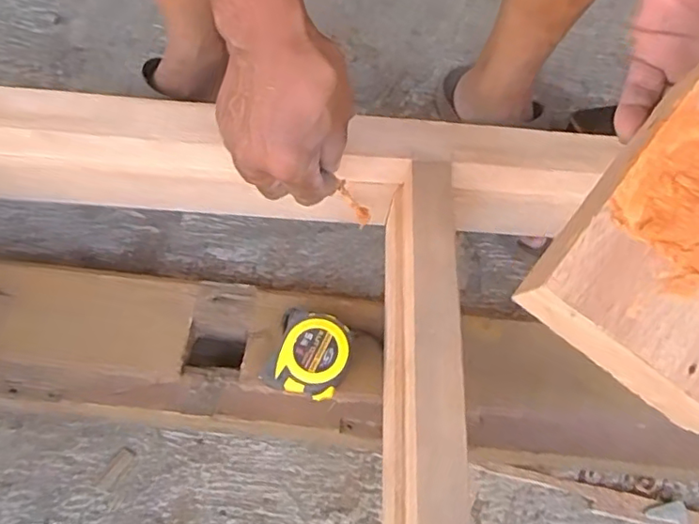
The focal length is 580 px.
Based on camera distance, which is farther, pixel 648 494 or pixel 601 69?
pixel 601 69

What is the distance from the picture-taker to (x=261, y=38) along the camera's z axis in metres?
0.35

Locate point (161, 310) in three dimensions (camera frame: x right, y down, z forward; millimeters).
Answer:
(-169, 43, 525)

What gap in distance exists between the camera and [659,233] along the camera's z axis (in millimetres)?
249

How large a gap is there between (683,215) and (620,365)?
7.3 cm

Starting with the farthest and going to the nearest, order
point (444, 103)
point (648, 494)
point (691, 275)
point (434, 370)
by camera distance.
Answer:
point (444, 103) → point (648, 494) → point (434, 370) → point (691, 275)

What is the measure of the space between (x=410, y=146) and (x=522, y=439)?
0.28m

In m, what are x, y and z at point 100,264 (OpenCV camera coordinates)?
(-0.256, 0.002, 0.603)

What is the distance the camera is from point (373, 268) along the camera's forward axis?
24.72 inches

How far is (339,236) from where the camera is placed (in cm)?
64.8

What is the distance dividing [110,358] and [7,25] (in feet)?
1.68

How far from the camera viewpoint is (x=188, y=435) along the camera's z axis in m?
0.53

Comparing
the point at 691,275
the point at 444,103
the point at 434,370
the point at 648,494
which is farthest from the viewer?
the point at 444,103

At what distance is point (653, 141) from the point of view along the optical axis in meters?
0.26

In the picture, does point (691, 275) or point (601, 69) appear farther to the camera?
point (601, 69)

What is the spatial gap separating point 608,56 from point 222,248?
599mm

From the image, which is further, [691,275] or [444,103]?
[444,103]

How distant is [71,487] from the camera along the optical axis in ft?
1.66

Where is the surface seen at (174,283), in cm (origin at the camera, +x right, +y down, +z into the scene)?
(-16.0, 1.9, 53.3)

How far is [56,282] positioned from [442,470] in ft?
1.22

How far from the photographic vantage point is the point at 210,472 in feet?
1.71

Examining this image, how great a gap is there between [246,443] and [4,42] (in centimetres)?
58.8

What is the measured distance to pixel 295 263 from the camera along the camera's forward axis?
0.63 meters
